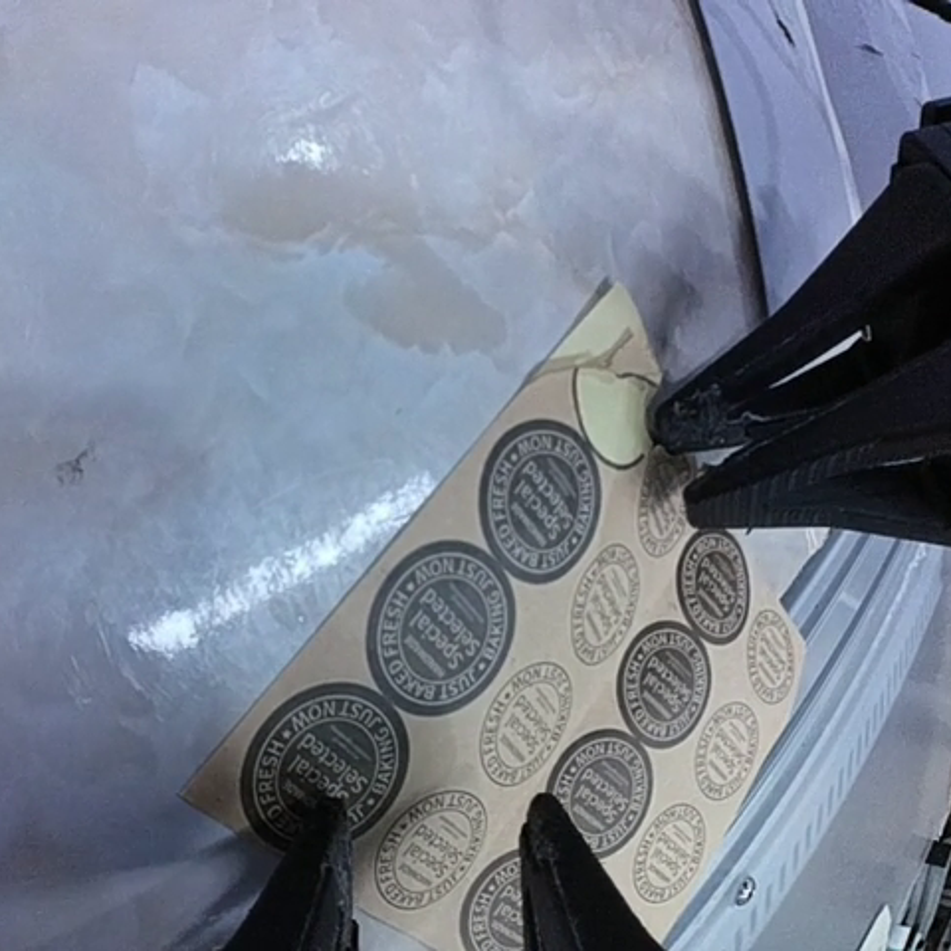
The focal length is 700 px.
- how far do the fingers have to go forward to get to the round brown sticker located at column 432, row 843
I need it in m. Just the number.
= 0.007
